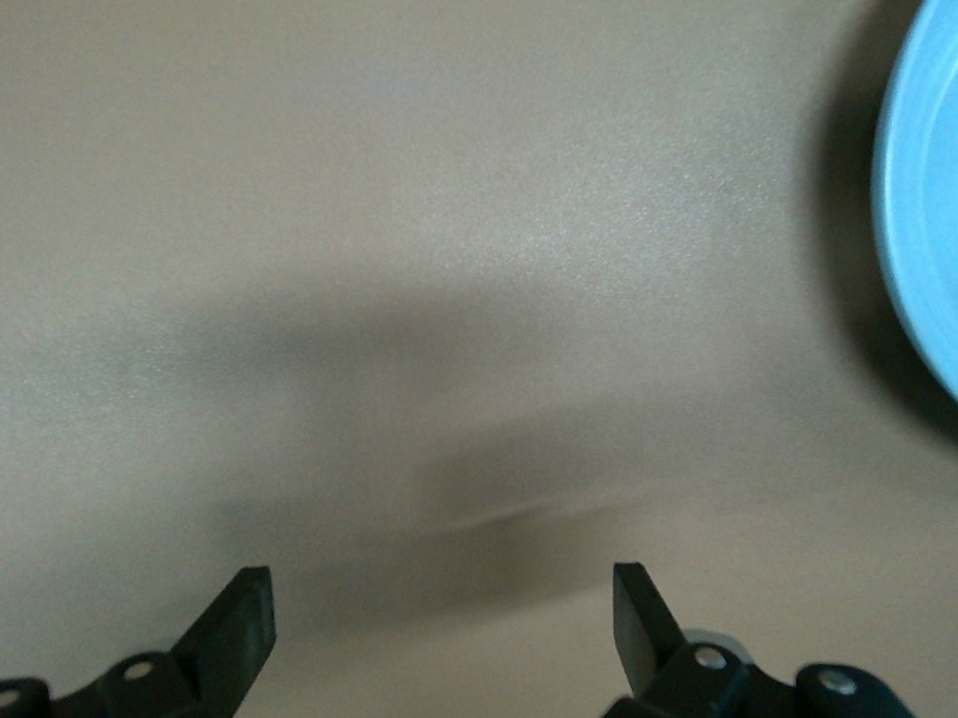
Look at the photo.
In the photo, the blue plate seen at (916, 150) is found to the right of the gripper.
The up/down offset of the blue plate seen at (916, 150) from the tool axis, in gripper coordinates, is 4.8 in up.
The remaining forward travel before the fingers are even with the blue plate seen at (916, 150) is 0.8 in.
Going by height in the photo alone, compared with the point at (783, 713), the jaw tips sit higher.
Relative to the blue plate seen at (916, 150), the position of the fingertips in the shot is lower.
